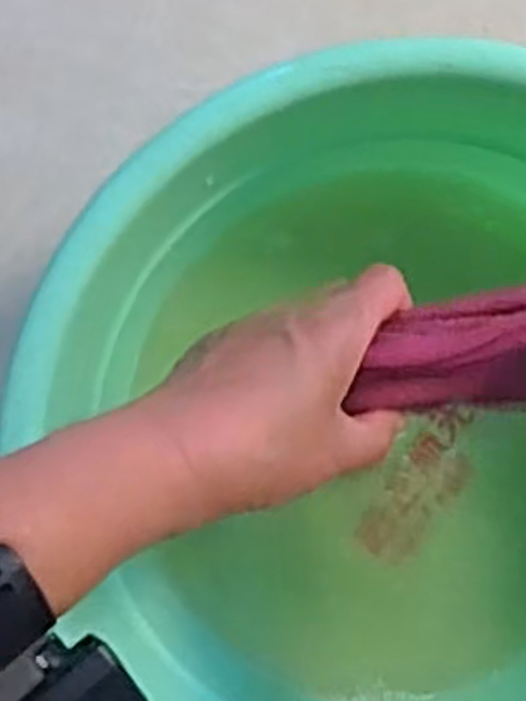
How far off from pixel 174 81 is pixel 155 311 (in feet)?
0.449

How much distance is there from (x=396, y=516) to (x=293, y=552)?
0.062 metres

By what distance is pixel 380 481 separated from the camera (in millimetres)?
596

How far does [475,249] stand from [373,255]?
0.196 ft

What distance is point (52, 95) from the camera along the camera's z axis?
22.90 inches

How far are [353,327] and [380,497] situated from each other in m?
0.227

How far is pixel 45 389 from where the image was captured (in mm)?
448

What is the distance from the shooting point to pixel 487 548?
0.596 metres

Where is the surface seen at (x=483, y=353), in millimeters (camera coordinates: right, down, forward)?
(85, 1, 398)

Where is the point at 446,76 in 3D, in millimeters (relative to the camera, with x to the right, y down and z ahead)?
(80, -120, 449)

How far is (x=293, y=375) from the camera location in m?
0.372

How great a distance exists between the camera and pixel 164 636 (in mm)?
538

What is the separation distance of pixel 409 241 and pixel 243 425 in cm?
26.3

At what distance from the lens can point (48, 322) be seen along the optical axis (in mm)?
443

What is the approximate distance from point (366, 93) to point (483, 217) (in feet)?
0.490

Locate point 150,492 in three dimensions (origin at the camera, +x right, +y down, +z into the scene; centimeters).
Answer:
(-3.5, 4.4, 33.8)

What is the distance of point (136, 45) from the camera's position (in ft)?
1.913

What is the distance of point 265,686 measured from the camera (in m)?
0.557
